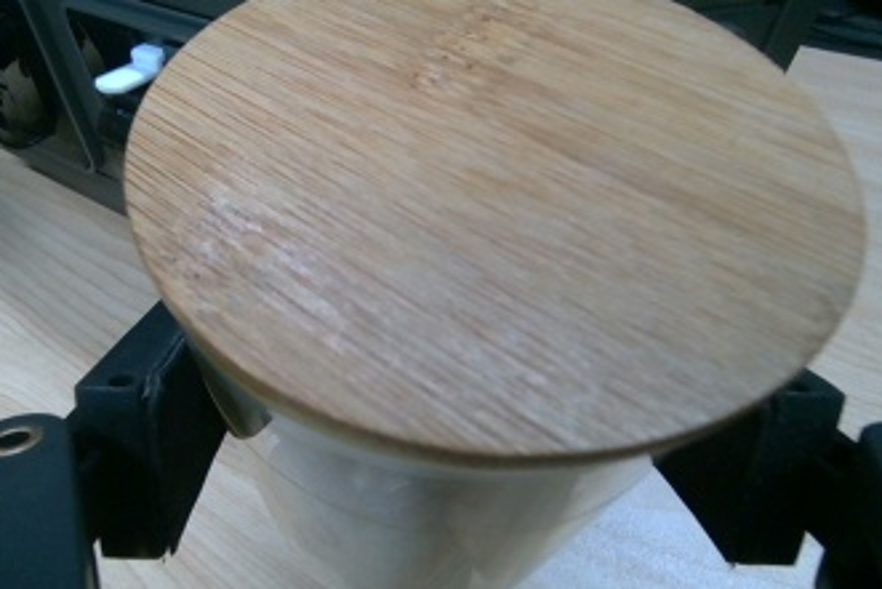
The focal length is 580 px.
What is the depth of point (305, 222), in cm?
6.0
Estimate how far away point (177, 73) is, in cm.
7.4
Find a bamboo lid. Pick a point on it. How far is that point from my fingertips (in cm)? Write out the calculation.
Where the fingertips would meet: at (420, 308), depth ≈ 11.2 cm
Bamboo lid: at (491, 190), depth ≈ 6.2 cm
Forward = object depth − fingertip depth = 6.2 − 11.2 = -5.0 cm
Right of the fingertips ≈ 0.4 cm
Down from the fingertips ≈ -1.5 cm
Total distance = √(forward² + right² + down²) = √((-5.0)² + 0.4² + (-1.5)²) = 5.2 cm
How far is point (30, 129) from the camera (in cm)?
25.5
